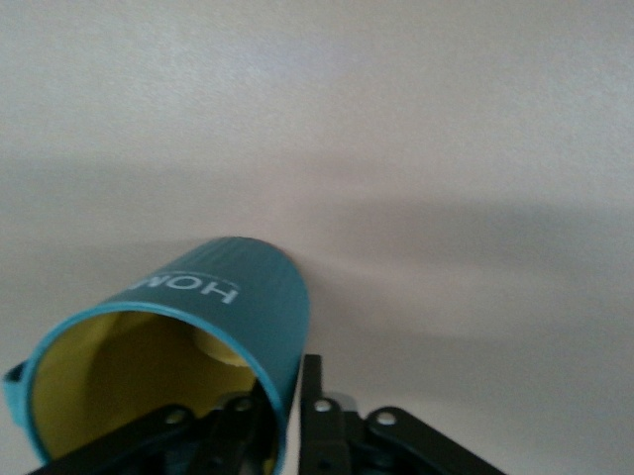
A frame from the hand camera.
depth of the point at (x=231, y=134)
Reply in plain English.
That's 18.8 cm.
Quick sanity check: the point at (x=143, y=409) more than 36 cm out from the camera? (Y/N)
N.
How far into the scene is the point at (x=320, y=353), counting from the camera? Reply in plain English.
Looks like 21.2 cm.
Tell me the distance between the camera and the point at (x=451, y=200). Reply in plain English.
Approximately 18.7 cm.
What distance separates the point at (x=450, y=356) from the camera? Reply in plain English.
Roughly 20.6 cm.
